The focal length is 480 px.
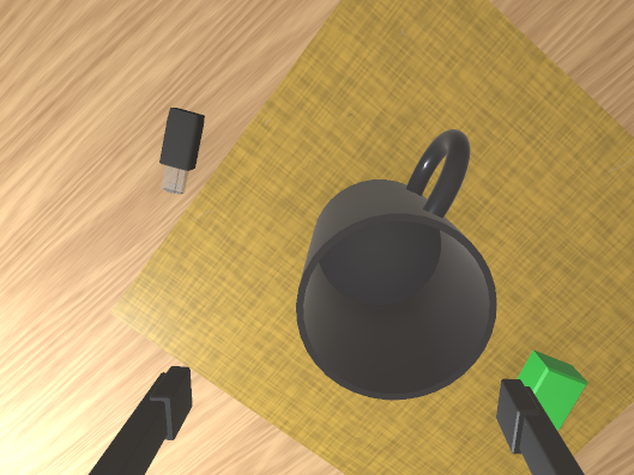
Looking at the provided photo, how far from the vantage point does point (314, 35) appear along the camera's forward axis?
265 mm

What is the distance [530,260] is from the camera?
0.288 m

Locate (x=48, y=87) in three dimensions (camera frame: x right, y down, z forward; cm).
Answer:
(-15.2, -8.5, 28.0)

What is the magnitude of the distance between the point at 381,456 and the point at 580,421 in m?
0.137

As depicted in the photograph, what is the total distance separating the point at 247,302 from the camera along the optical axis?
1.000 feet

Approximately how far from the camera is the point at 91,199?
0.295 meters

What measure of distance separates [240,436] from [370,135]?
0.220m

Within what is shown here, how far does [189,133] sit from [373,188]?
0.106 metres

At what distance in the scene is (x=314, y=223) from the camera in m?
0.290

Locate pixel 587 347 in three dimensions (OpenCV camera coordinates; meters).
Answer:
(0.176, 0.071, 0.300)

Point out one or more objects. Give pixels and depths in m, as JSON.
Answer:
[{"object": "block", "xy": [553, 385], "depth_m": 0.282}, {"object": "plug", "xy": [180, 147], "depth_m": 0.270}, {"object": "mug", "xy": [397, 284], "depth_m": 0.292}]

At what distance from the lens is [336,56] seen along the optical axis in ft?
0.872

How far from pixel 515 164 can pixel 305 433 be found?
22.3 cm

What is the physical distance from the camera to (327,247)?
0.187 meters

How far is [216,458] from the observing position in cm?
33.6
